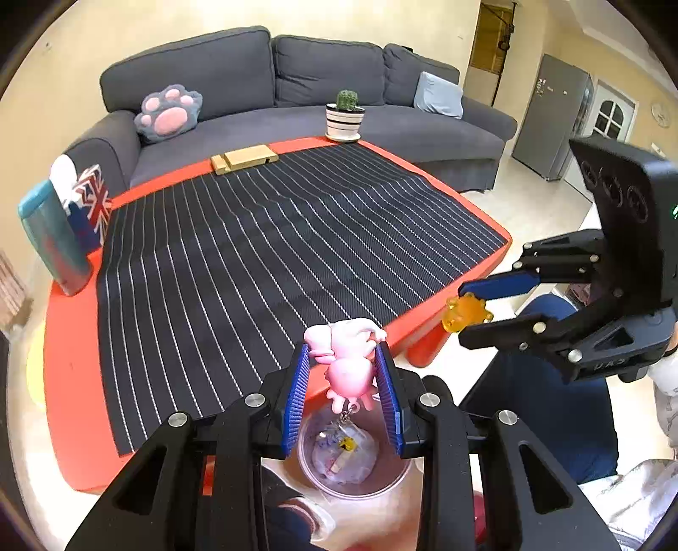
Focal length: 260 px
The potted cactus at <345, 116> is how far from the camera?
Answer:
I'd say 51.2 cm.
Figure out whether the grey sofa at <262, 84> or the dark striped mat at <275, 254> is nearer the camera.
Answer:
the dark striped mat
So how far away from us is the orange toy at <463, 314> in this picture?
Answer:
Roughly 14.6 cm.
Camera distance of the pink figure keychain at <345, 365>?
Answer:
About 11.1 cm.
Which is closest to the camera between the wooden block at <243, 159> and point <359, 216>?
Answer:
I'd say point <359, 216>.
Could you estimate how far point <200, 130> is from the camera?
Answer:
It's 74.8 cm away.
